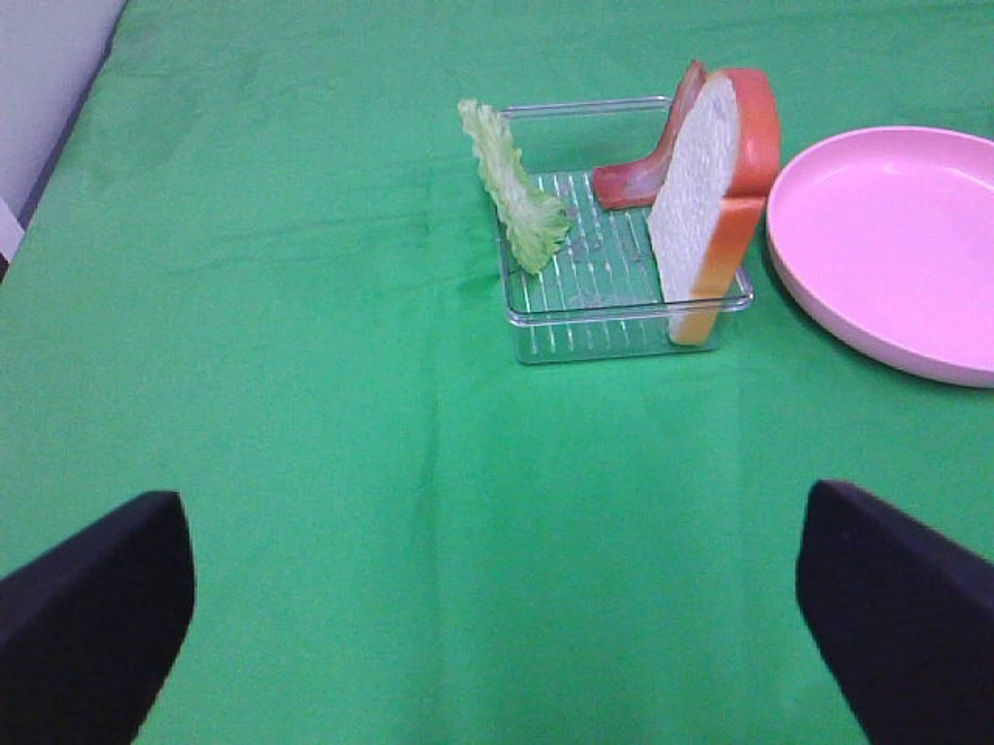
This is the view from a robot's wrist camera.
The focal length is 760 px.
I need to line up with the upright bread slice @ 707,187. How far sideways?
My estimate is 0.115 metres right.

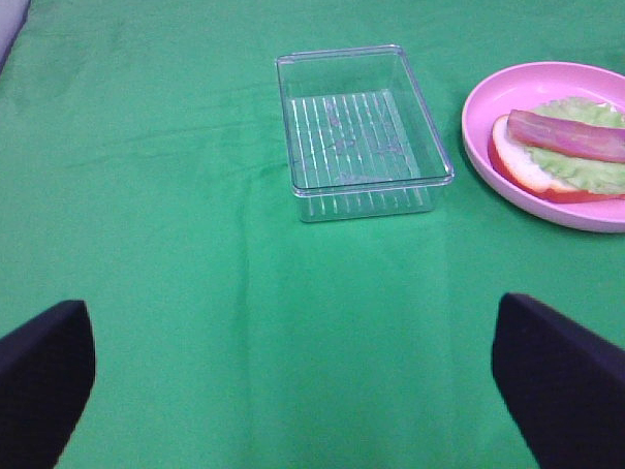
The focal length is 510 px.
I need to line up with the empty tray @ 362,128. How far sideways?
My estimate is 0.077 metres right.

